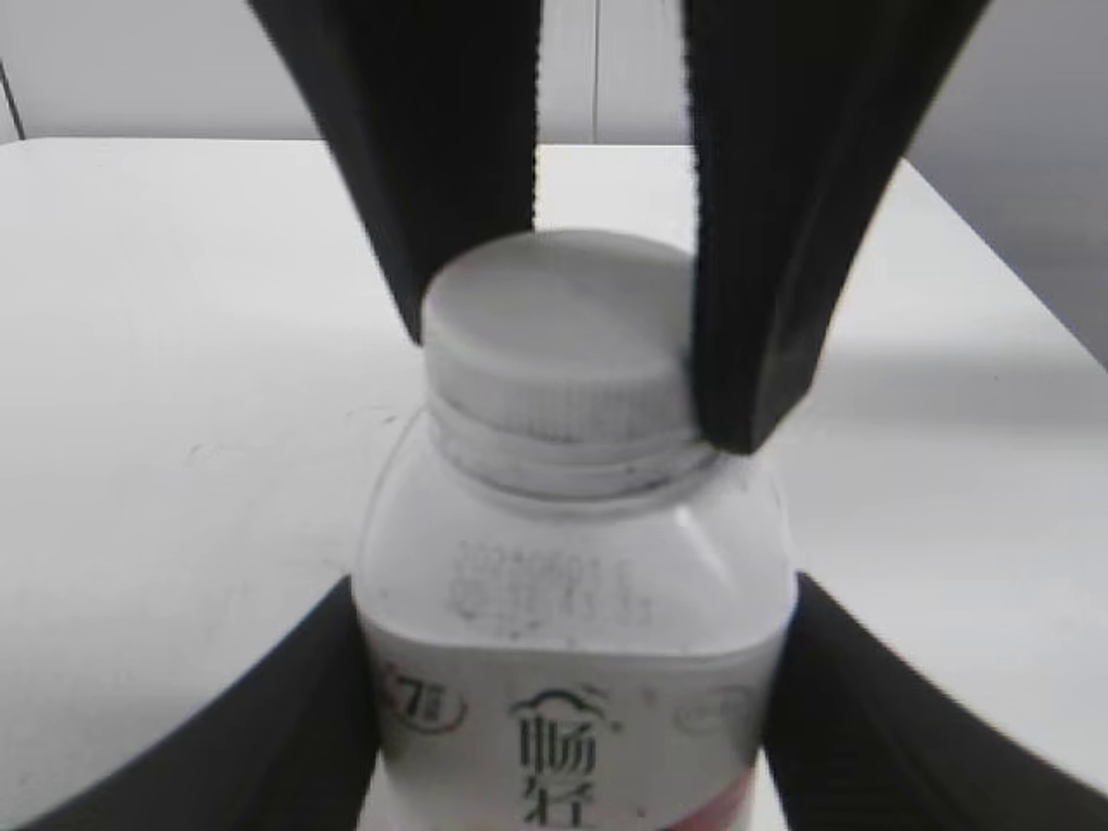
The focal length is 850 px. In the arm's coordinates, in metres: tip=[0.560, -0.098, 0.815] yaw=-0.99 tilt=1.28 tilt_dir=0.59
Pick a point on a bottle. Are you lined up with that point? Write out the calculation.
Bottle: pixel (575, 579)
Where the gripper would land if lowered straight down: (573, 638)
Error right in the image: about 0.001 m
Error up in the image: about -0.010 m (measured parallel to the ground, though from here the point appears above the landing spot)
Image right, in the arm's axes = (cos(yaw), sin(yaw)) = (cos(-0.99), sin(-0.99)) = (0.549, -0.836)
Image up, in the arm's axes = (-sin(yaw), cos(yaw)) = (0.836, 0.549)
Move = error right * image right + error up * image up = 0.001 * (0.549, -0.836) + (-0.010) * (0.836, 0.549) = (-0.008, -0.006) m
Goal = tip + move = (0.560, -0.098) + (-0.008, -0.006) = (0.552, -0.104) m
Distance to move = sqrt((-0.008)^2 + (-0.006)^2) = 0.010 m
Lined up (within 0.02 m)? 0.010 < 0.02, so yes
